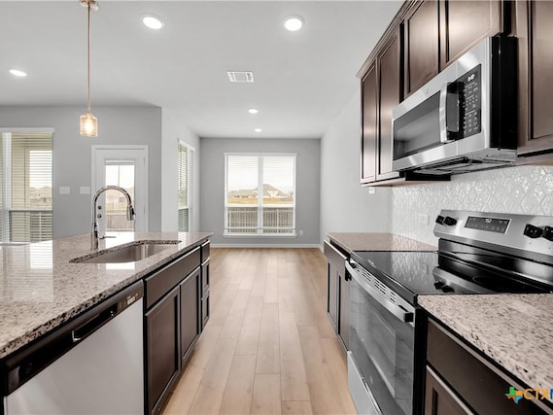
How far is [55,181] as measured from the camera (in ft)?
16.6

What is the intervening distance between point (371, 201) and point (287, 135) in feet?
13.0

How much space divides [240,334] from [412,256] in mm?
1705

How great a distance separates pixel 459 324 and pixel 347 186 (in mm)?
4048

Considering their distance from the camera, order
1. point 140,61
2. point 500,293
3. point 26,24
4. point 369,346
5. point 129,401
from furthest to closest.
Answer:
point 140,61 → point 26,24 → point 369,346 → point 129,401 → point 500,293

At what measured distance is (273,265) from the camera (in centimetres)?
548

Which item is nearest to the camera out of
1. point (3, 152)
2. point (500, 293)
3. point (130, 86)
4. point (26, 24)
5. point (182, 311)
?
point (500, 293)

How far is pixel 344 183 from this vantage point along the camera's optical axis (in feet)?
16.2

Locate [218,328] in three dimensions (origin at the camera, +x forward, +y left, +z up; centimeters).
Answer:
(287, 54, -113)

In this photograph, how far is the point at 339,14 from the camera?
2.40 m

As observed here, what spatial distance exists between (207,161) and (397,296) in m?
6.79

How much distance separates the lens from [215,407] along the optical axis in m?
1.79

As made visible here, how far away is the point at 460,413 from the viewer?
0.79 m

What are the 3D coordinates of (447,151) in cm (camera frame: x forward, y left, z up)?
(129, -72, 24)

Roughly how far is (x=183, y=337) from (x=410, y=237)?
189cm

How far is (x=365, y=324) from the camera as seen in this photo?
5.34ft

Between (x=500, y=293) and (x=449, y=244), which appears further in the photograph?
(x=449, y=244)

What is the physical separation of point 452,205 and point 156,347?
75.2 inches

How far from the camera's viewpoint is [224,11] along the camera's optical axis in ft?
7.83

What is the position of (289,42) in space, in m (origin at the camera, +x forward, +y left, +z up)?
(2.84, -0.12, 1.52)

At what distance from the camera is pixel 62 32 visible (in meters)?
2.76

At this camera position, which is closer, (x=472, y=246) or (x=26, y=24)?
(x=472, y=246)
